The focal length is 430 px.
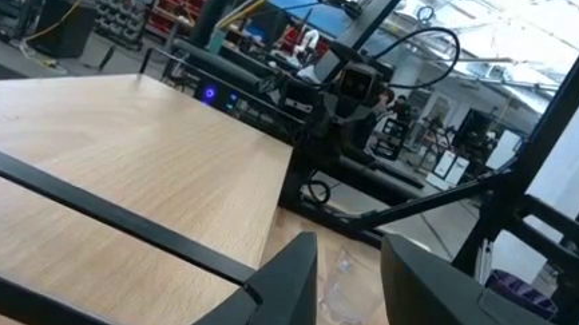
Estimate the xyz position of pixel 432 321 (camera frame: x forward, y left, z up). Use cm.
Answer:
(7.1, -2.4, -2.7)

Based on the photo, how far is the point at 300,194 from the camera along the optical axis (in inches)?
30.97

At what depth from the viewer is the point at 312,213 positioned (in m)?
0.778

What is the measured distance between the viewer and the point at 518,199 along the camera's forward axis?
29.46 inches

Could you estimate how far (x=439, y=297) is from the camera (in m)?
0.069

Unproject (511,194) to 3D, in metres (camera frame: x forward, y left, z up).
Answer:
(0.744, -0.394, -0.057)

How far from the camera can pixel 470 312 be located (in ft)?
0.208

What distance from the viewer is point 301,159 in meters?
0.782

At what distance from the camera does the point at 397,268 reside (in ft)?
0.291

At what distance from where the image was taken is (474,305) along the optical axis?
0.066 metres

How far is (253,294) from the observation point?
0.073 m
